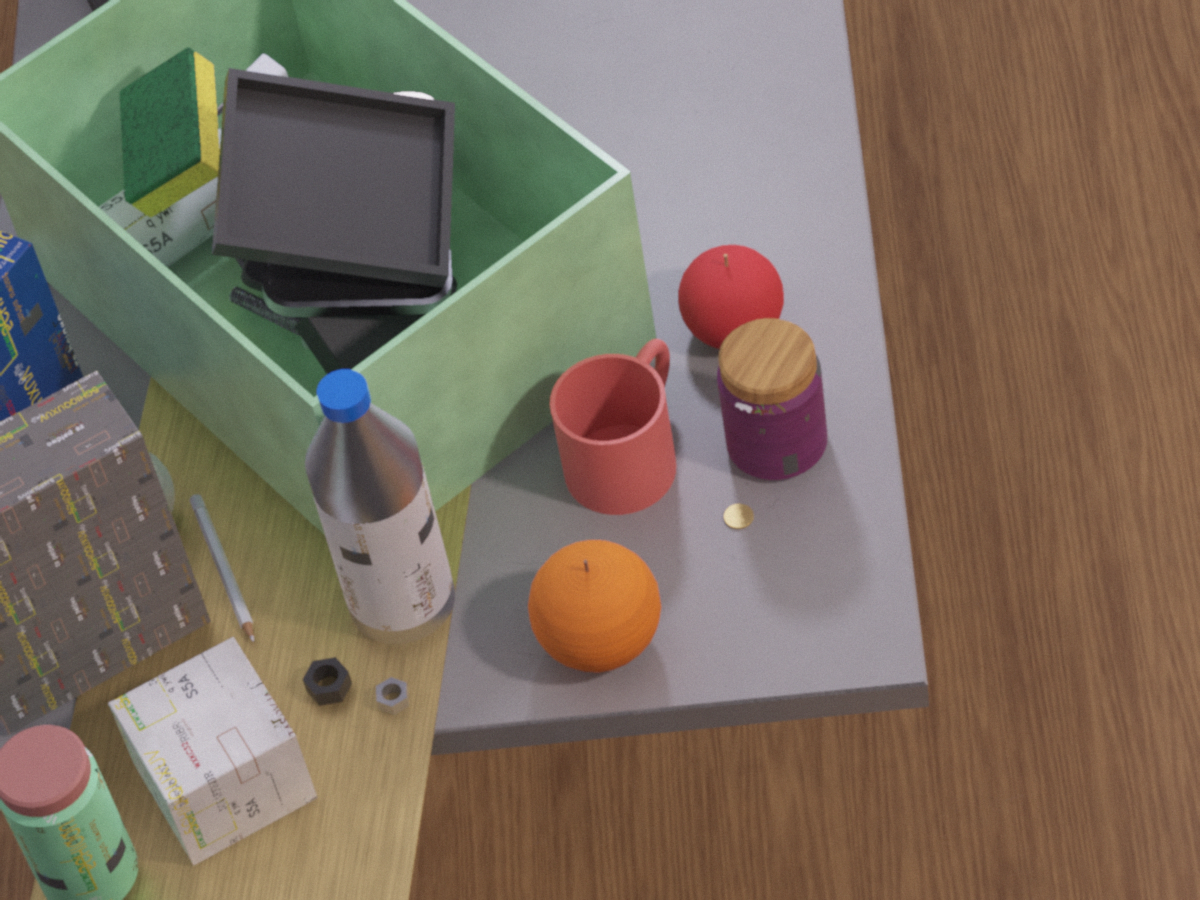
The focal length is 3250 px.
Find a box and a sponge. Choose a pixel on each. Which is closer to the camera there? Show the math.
Box: pixel (213, 750), depth ≈ 194.3 cm
Sponge: pixel (169, 132), depth ≈ 217.4 cm
Compare the depths: 194.3 < 217.4
Answer: box
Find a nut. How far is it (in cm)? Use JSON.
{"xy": [391, 688], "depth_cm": 203.9}
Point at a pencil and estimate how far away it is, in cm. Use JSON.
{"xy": [222, 564], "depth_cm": 210.9}
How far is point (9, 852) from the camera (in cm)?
288.6
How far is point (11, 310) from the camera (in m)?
2.081
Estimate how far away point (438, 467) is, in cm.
209.9
